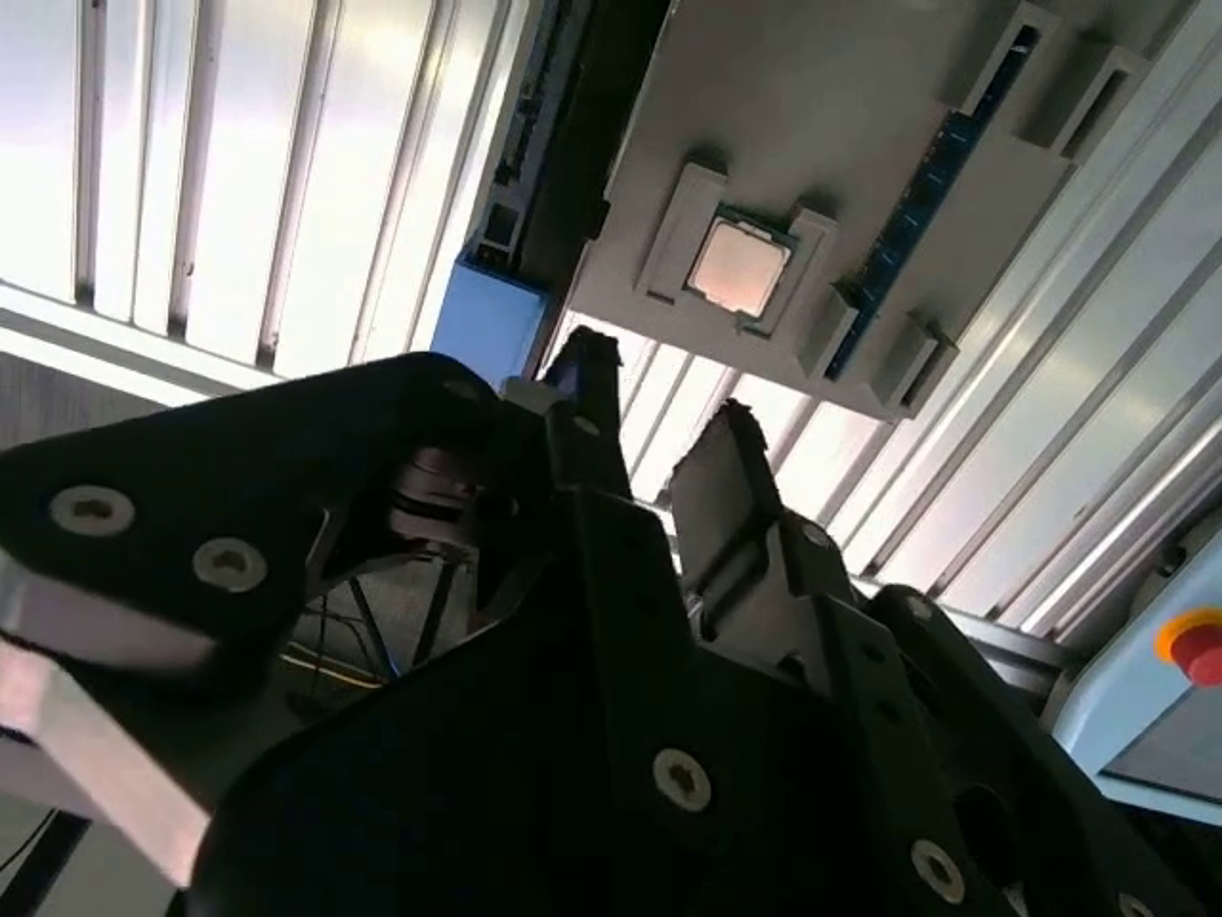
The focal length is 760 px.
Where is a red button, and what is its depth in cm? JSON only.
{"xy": [1198, 648], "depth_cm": 35.4}
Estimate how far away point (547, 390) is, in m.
0.127
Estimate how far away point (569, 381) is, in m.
0.135
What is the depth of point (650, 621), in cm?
8.0
